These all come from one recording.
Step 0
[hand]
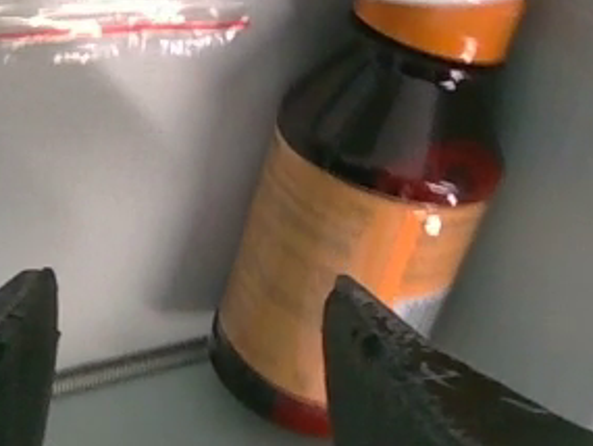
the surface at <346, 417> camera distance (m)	0.124
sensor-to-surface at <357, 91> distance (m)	0.166
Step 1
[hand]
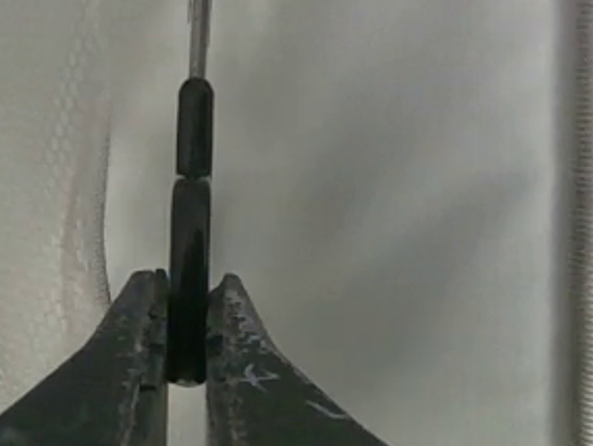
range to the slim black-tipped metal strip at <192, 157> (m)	0.141
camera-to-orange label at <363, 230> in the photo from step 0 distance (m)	0.166
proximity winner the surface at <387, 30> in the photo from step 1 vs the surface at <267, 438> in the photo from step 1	surface at <267, 438> in the photo from step 1
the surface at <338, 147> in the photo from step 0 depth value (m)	0.165
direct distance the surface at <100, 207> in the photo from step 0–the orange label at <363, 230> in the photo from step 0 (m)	0.056
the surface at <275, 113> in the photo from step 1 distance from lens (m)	0.154
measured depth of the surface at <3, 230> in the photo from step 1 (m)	0.214
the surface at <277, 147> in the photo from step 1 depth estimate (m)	0.156
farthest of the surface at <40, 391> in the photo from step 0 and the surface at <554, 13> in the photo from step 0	surface at <554, 13> in the photo from step 0
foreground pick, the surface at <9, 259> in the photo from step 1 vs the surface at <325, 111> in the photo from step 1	surface at <325, 111> in the photo from step 1
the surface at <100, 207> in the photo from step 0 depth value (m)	0.184
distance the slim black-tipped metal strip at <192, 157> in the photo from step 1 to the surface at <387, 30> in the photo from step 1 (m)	0.036
